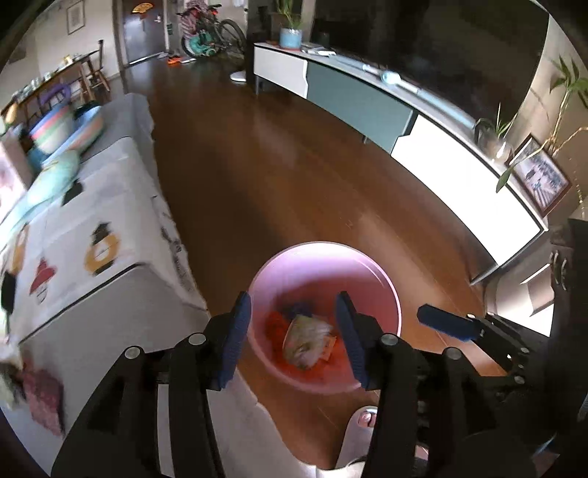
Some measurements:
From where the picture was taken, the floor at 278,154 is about ninety-seven centimetres away.
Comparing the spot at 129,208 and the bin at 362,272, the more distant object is the bin at 362,272.
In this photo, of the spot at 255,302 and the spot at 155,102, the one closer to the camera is the spot at 255,302.
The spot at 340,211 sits eighty-one centimetres from the camera.
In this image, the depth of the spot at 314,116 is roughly one hundred twenty-three centimetres.
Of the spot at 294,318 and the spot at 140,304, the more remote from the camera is the spot at 294,318.
